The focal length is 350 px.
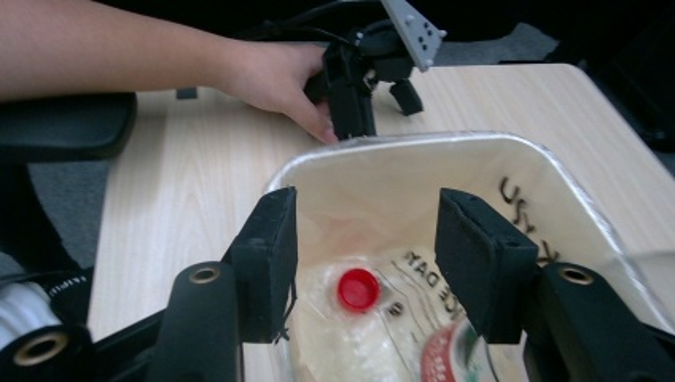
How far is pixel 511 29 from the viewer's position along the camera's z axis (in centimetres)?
129.8

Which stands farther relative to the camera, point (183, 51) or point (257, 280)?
point (183, 51)

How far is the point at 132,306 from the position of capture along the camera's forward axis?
25.1 centimetres

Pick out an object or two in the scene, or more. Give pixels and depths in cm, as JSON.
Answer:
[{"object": "red-capped bottle", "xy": [357, 290], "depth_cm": 26.8}]

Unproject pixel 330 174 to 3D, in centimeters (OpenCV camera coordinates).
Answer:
(-0.3, -0.8, 17.6)

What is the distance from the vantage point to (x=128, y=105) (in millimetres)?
285

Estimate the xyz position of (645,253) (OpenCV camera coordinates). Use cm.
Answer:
(30.4, 6.2, 33.9)

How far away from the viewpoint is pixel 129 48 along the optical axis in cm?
25.5

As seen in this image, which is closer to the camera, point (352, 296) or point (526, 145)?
point (526, 145)

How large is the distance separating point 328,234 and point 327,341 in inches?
3.13

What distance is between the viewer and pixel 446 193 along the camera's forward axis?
0.10 metres

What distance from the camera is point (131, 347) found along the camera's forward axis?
0.203 feet

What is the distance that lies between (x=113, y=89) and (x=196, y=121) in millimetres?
84

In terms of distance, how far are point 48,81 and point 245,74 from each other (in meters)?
0.14

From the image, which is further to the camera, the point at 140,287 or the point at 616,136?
the point at 616,136

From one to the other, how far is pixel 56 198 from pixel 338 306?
1045mm

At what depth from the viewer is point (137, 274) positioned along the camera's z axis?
0.26 metres

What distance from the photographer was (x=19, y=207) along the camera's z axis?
0.35 m
